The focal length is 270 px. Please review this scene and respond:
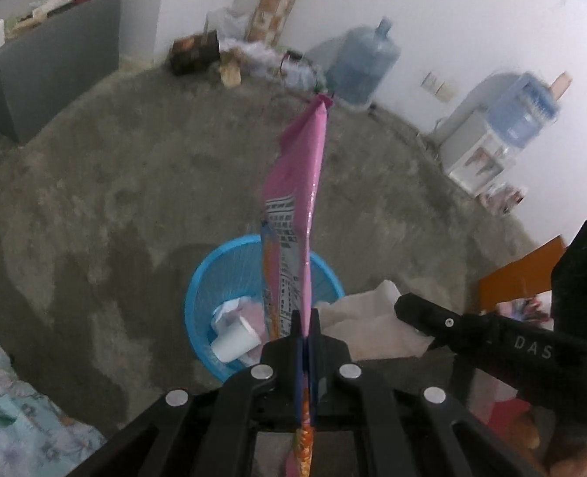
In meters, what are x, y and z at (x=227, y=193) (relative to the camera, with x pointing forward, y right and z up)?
(0.707, -0.178, 0.122)

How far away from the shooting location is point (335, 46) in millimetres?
1096

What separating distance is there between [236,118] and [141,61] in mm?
625

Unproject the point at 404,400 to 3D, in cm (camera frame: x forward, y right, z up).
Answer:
(6.8, 3.5, -5.0)

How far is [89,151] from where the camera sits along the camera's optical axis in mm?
623

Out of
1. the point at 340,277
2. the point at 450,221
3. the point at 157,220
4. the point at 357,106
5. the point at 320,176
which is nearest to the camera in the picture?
the point at 157,220

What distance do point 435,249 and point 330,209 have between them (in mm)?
441

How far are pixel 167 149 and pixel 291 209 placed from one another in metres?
0.745

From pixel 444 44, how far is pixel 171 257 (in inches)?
56.24

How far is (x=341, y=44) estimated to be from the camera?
42.52 inches

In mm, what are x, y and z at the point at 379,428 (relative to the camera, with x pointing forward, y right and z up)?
(53, 21, -47)

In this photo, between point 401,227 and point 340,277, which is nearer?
point 340,277

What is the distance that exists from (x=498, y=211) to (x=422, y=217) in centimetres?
81.1

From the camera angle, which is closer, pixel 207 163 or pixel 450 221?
pixel 207 163

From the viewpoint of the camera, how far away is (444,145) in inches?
49.56

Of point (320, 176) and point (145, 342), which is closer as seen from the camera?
point (145, 342)

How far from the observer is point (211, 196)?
687 mm

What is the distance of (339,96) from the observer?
1.137 m

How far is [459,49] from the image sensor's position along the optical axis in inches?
34.21

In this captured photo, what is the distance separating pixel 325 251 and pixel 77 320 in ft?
2.122

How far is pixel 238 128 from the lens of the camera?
0.839m

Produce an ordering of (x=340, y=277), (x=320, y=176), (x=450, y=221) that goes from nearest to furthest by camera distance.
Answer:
(x=340, y=277) < (x=320, y=176) < (x=450, y=221)

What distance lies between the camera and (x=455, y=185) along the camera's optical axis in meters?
1.189
